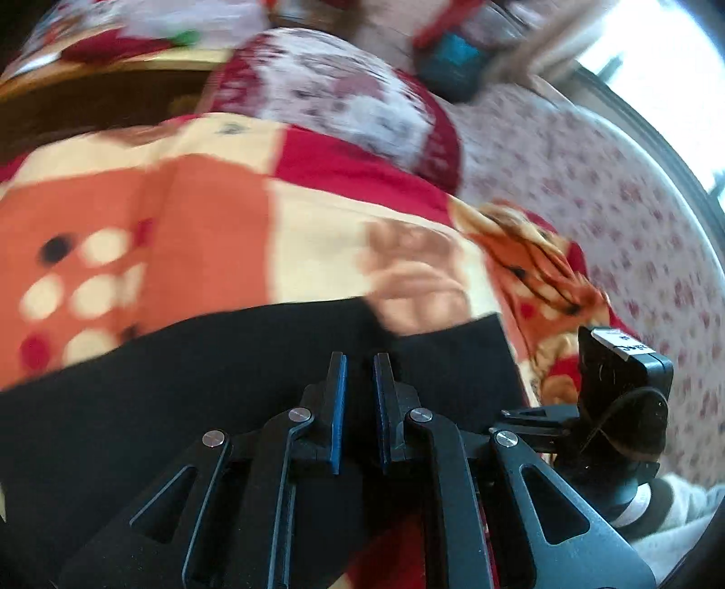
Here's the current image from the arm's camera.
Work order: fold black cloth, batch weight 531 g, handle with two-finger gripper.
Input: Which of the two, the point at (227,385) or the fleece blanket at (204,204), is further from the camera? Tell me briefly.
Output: The fleece blanket is further.
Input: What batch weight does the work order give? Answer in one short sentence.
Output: The batch weight is 531 g.
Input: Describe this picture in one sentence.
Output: A black gripper reaches over a piece of black cloth lying on a patterned orange, red and cream blanket, with a floral surface and a bright window behind.
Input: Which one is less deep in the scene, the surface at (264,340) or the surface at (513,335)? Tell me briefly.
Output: The surface at (264,340) is closer.
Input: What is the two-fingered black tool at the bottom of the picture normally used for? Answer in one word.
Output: Gripping
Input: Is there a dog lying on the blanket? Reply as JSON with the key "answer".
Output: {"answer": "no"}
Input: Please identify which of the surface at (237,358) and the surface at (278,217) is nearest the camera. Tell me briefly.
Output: Going with the surface at (237,358).
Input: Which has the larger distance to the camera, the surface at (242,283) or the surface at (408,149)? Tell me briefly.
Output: The surface at (408,149), it's more distant.
